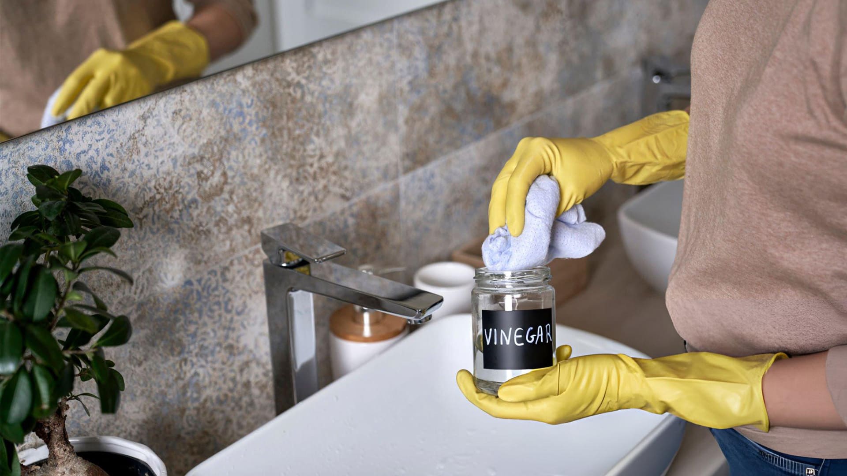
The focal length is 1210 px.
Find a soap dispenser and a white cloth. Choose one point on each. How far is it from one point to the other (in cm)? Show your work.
Soap dispenser: at (361, 333), depth ≈ 141.5 cm
White cloth: at (542, 233), depth ≈ 112.7 cm
Gap across the image ≈ 21.6 cm
Depth gap = 141.5 − 112.7 = 28.8 cm
Total distance = √(gap across the image² + depth gap²) = √(21.6² + 28.8²) = 36.0 cm
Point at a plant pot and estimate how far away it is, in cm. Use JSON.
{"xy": [107, 456], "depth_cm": 113.6}
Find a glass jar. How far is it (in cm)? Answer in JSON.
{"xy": [511, 324], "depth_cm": 108.3}
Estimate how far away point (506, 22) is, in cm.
162.8
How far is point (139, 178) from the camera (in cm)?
120.2
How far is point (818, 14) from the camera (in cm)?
99.0
